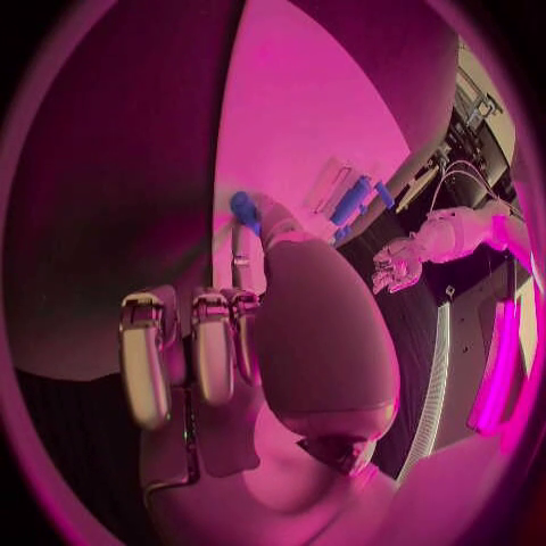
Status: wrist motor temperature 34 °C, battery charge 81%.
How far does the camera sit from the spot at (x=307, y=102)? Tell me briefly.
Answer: Maybe 3.0 inches.
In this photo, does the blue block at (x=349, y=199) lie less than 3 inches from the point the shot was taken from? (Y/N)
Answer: N
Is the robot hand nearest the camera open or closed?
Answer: Open, fingers extended
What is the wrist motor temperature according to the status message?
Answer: 34 °C
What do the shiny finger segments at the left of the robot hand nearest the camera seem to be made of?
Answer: Metal or glossy plastic
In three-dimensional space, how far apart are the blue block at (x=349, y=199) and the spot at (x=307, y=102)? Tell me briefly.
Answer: Roughly 4.6 inches.
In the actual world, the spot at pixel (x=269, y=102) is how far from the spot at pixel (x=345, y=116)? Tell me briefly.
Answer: Somewhere around 2.9 inches.
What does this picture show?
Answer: A pink-tinted fisheye view from a robot's wrist shows its jointed fingers and thumb near a pale surface with blue objects, with another robotic hand off to the right.
